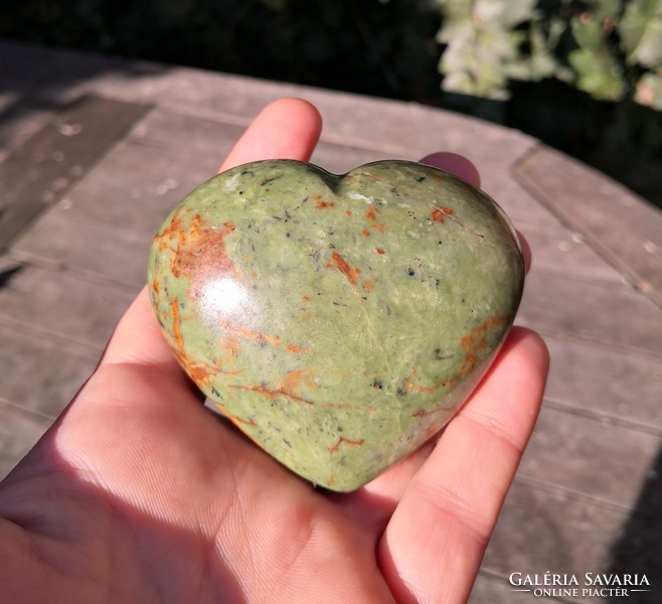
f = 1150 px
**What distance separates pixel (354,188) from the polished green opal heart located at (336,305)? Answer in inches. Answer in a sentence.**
The polished green opal heart located at (336,305) lies at a distance from pixel (354,188) of about 1.2 inches.

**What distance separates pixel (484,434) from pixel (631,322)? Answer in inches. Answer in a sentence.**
Pixel (631,322) lies at a distance from pixel (484,434) of about 3.3 inches.

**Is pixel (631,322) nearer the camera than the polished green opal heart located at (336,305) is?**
no

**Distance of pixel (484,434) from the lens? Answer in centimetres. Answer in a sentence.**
The estimated depth of pixel (484,434) from the camera is 28.2 centimetres.

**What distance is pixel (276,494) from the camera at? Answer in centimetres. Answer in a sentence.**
The distance from the camera to pixel (276,494) is 27.7 centimetres.

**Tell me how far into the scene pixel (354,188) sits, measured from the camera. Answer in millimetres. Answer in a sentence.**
The camera is separated from pixel (354,188) by 273 millimetres.

